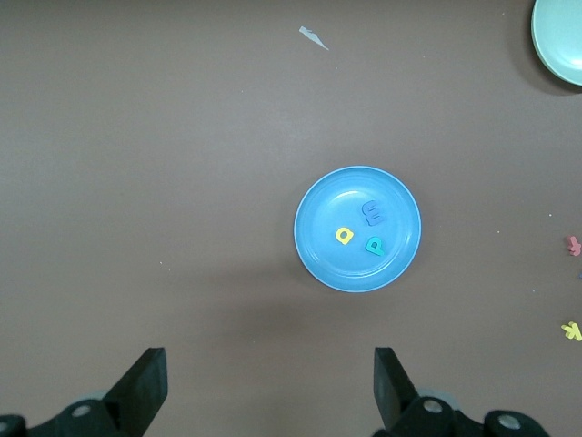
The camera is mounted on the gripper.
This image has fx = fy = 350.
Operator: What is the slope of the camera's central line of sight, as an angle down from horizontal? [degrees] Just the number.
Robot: 85
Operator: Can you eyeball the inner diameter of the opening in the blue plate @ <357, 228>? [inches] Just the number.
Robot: 7.3
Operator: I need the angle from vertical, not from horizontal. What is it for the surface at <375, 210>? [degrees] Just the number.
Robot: 89
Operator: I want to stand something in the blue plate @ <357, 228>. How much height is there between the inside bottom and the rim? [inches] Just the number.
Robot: 0.7
